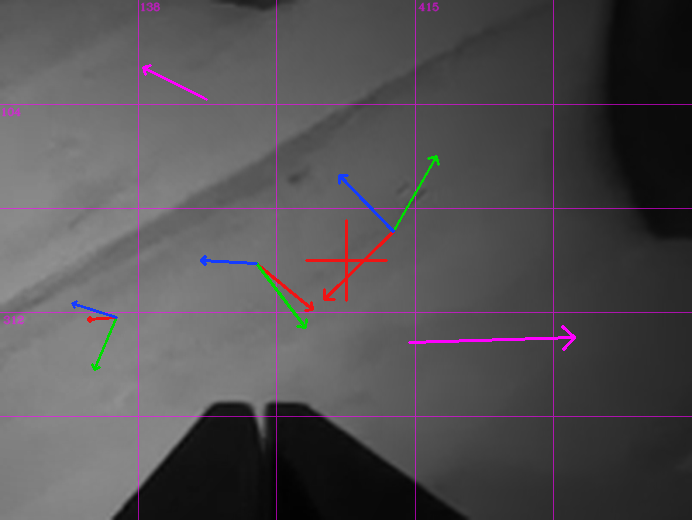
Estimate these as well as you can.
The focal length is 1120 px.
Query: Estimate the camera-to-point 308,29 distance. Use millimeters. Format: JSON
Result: {"answer_mm": 306}
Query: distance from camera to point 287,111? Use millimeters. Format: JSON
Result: {"answer_mm": 302}
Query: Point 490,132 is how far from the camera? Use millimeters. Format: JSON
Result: {"answer_mm": 328}
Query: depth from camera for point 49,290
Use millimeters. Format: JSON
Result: {"answer_mm": 270}
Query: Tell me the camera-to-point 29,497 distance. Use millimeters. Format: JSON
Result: {"answer_mm": 264}
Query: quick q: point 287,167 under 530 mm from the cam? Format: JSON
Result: {"answer": true}
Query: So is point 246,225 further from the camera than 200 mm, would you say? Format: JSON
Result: {"answer": true}
